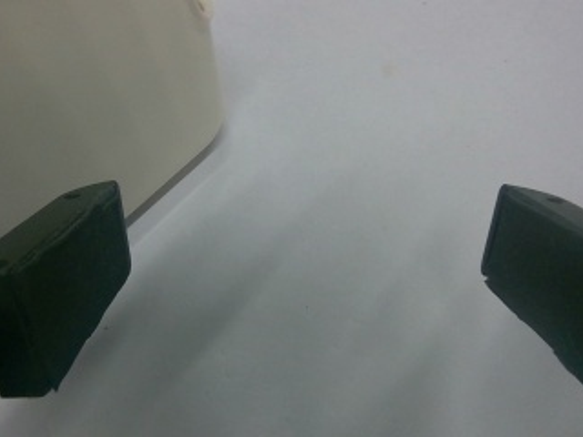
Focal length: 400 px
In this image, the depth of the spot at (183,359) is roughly 5in.
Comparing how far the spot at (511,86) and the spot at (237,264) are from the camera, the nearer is the spot at (237,264).
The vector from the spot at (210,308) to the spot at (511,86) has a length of 6in.
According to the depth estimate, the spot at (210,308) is 5in from the camera.
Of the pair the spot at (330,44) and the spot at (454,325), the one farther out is the spot at (330,44).
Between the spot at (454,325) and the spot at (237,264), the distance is 3in.
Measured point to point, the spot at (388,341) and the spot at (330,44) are 6in apart.
